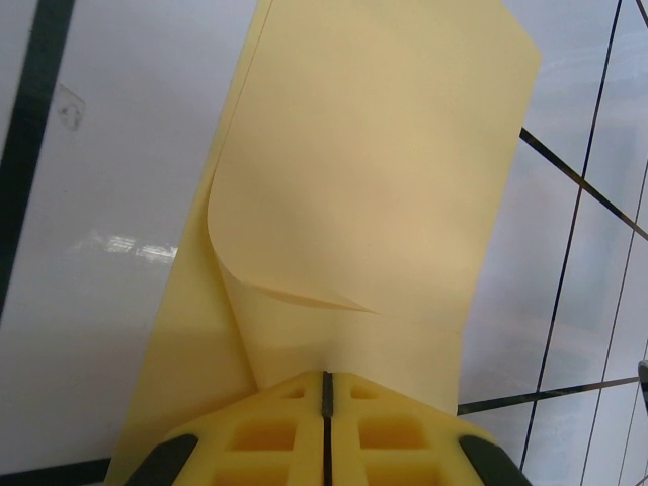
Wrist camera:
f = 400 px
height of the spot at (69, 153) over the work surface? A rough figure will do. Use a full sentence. The spot at (69, 153) is 0 in above the work surface.
